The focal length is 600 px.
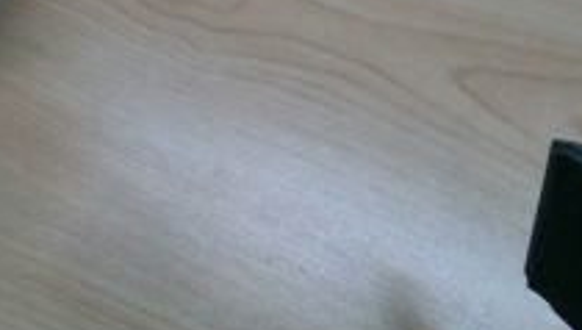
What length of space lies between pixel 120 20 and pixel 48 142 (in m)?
0.04

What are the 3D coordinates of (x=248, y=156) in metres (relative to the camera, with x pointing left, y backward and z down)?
(0.010, -0.133, -0.002)

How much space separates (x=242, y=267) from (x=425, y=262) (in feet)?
0.12

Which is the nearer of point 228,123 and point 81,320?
point 81,320

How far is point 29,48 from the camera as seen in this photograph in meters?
0.14

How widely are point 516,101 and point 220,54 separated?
68 millimetres

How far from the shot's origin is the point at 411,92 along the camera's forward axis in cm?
14.4

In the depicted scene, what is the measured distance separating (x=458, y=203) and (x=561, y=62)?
0.151 ft

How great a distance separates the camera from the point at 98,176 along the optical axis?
0.13 meters

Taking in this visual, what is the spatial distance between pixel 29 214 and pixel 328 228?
0.06 metres

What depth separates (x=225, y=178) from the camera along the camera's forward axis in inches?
5.12

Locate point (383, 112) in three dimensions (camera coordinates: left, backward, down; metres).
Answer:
(-0.020, -0.141, -0.012)

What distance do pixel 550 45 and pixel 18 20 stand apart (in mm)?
129

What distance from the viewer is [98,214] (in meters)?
0.12

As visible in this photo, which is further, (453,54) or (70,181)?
(453,54)

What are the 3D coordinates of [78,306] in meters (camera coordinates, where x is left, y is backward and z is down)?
(0.042, -0.115, 0.028)

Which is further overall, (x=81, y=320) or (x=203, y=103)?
(x=203, y=103)

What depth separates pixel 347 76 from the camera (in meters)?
0.14

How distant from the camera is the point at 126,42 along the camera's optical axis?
0.462 ft

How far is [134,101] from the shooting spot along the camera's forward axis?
0.14 metres

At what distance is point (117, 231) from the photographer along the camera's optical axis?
12.2 cm
